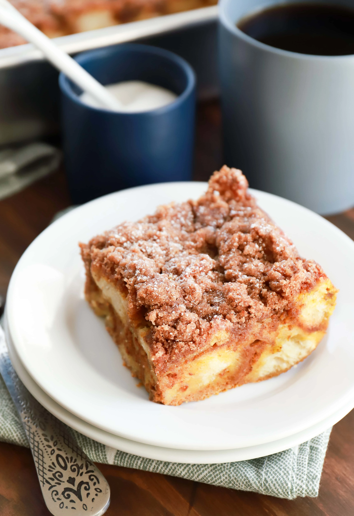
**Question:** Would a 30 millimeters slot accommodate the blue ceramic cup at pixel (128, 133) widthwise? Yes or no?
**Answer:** no

